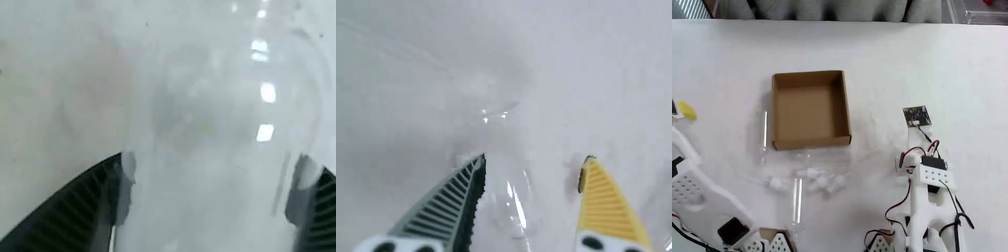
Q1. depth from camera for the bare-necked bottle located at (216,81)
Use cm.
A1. 12.8 centimeters

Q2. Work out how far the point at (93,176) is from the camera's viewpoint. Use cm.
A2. 13.0 centimeters

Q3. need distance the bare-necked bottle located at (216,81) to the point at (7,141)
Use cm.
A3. 6.7 centimeters

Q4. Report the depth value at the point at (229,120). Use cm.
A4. 13.0 centimeters

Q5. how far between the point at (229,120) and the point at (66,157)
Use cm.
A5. 5.3 centimeters

